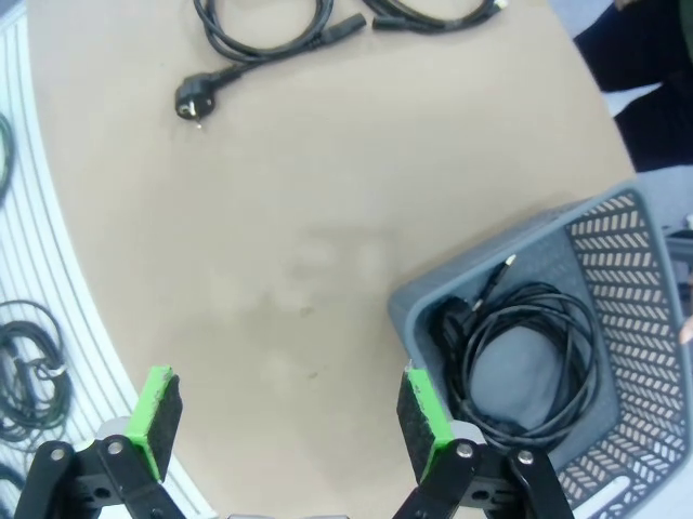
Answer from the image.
How far does the camera sit from point [199, 395]? Tell me briefly.
34.5 centimeters, roughly.
For this image, determine the depth of point [212, 81]. Answer in a sentence.
Its depth is about 31.6 centimeters.
What is the distance between the camera and point [441, 167]? Answer in a sentence.
I'd estimate 35.2 centimeters.
State how much farther from the camera point [69, 437] is than point [422, 443]. Answer in a sentence.
Point [69, 437] is farther by 23.7 centimeters.
how far apart point [69, 437] and point [441, 167]
Tell me briefly.
Just about 49.2 centimeters.
Please give distance of point [422, 443] from point [283, 317]. Answer in a sentence.
That's roughly 25.8 centimeters.
